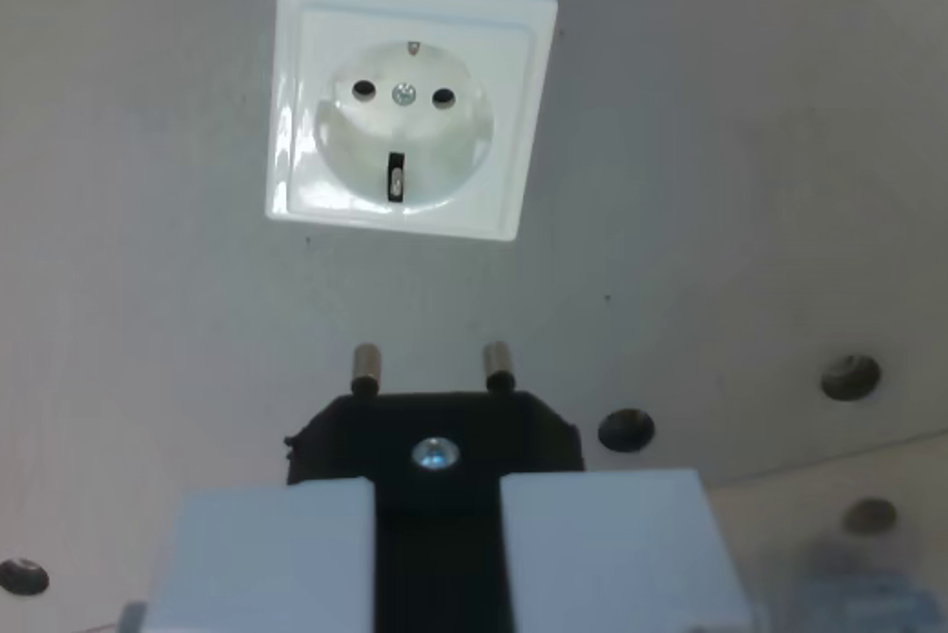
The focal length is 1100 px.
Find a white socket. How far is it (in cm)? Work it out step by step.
Location: (412, 30)
Endpoints: (273, 64), (538, 94)
Size in the image = √((538 - 273)² + (94 - 64)²) = 267 px
Actual size ≈ 5.9 cm
Distance = focal length · actual size / size in the image = 1100 · 5.9 / 267 = 24.3 cm
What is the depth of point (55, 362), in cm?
33.9
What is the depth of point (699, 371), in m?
0.344
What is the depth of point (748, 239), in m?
0.322
